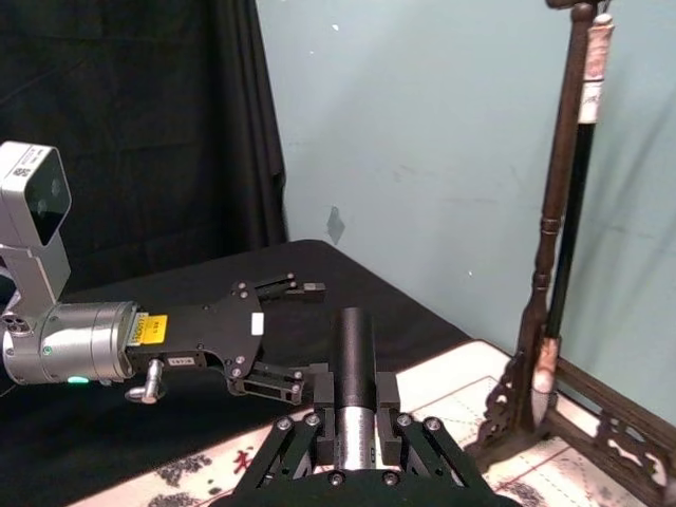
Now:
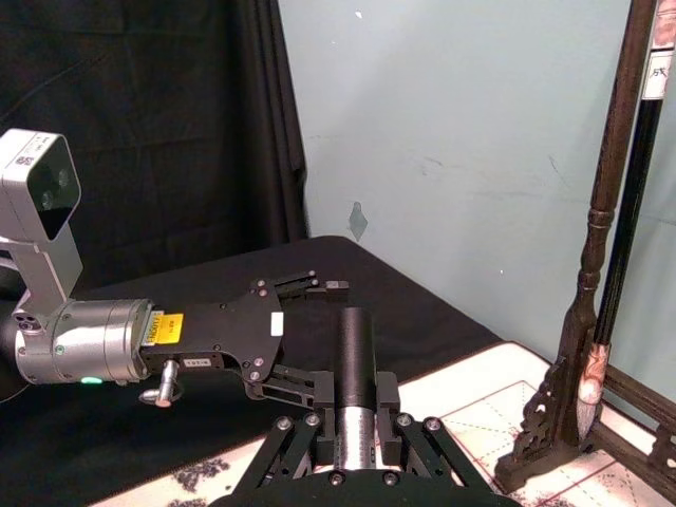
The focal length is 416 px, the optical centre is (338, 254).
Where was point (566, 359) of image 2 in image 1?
[523, 353]
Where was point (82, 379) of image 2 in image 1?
[69, 379]
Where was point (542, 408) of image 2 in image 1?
[503, 398]
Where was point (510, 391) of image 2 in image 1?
[478, 386]
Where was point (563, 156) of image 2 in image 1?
[523, 166]
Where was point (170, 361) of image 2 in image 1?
[155, 360]
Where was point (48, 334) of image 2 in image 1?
[36, 335]
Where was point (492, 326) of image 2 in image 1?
[461, 325]
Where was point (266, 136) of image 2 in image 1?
[245, 142]
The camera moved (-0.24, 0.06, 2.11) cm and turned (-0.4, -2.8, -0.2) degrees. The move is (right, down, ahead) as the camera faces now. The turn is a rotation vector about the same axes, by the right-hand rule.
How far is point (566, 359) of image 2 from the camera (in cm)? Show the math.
Match in image 1: (523, 353)
Lens distortion: small
Corrected for the turn = (523, 353) rotated by (0.4, 2.8, 0.2) degrees = (547, 353)
Disparity in x = 547 − 566 = -19 px
Pixels from centre = 547 − 338 = 209 px
Depth = (focal length × move right − pixels from centre × move ahead) / disparity = (416 × (-0.24) − 209 × 2.11) / (-19) = (-99.84 − 440.99) / (-19) = -540.83 / (-19) = 28.5 cm
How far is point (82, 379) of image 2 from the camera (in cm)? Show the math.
Match in image 1: (69, 379)
Lens distortion: small
Corrected for the turn = (69, 379) rotated by (0.4, 2.8, 0.2) degrees = (97, 371)
Disparity in x = 97 − 82 = 15 px
Pixels from centre = 97 − 338 = -241 px
Depth = (focal length × move right − pixels from centre × move ahead) / disparity = (416 × (-0.24) − (-241) × 2.11) / 15 = (-99.84 − (-508.51)) / 15 = 408.67 / 15 = 27.2 cm
